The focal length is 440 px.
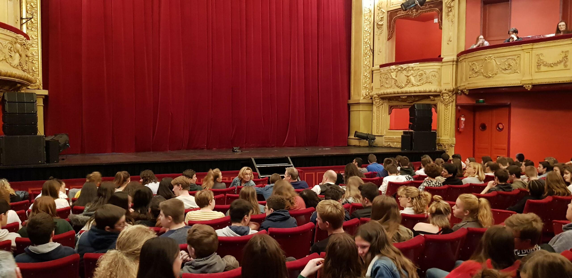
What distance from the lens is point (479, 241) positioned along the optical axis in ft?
9.68

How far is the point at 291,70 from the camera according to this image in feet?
46.0

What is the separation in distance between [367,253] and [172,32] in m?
11.1

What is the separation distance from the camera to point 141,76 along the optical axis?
469 inches

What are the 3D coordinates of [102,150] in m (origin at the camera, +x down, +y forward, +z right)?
(0.30, 11.28, -4.72)

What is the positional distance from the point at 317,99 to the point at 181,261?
12.7 metres

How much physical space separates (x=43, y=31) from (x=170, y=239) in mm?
10731

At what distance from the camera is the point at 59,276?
8.45ft

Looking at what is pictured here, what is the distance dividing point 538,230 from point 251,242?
187 cm

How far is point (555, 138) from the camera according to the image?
11.1 m

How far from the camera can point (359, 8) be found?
1484 centimetres

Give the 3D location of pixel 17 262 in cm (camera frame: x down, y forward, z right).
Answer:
(72, 258, -158)

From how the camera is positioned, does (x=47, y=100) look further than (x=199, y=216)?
Yes

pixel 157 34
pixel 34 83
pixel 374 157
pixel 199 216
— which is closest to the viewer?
pixel 199 216

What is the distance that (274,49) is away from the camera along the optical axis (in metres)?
13.8

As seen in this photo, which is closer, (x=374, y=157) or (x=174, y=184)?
(x=174, y=184)

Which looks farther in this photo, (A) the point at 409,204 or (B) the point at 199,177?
(B) the point at 199,177

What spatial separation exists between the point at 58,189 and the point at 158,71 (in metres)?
7.88

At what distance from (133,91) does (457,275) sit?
35.5 ft

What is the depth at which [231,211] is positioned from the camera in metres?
3.28

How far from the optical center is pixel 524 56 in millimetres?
10406

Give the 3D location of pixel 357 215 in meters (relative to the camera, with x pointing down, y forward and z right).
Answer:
(0.69, 3.99, 0.65)

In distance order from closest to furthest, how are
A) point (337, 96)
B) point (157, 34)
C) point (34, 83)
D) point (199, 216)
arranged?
1. point (199, 216)
2. point (34, 83)
3. point (157, 34)
4. point (337, 96)
